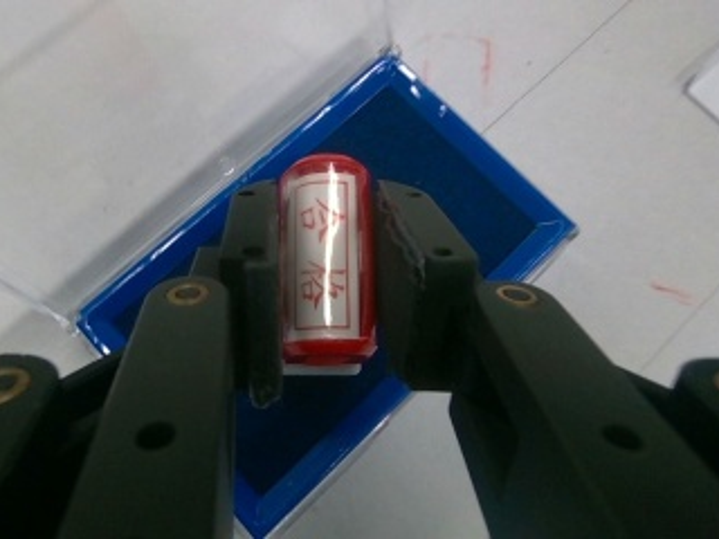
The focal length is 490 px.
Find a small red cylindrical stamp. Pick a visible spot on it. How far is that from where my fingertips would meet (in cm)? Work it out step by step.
Where the fingertips would meet: at (313, 248), depth ≈ 10.8 cm
Small red cylindrical stamp: at (326, 183), depth ≈ 10.8 cm
Forward = object depth − fingertip depth = 10.8 − 10.8 = 0.0 cm
Right of the fingertips ≈ 0.3 cm
Down from the fingertips ≈ -1.5 cm
Distance = √(forward² + right² + down²) = √(0.0² + 0.3² + (-1.5)²) = 1.5 cm
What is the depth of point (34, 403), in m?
0.060
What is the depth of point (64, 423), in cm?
6.7
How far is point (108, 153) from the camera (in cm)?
17.0
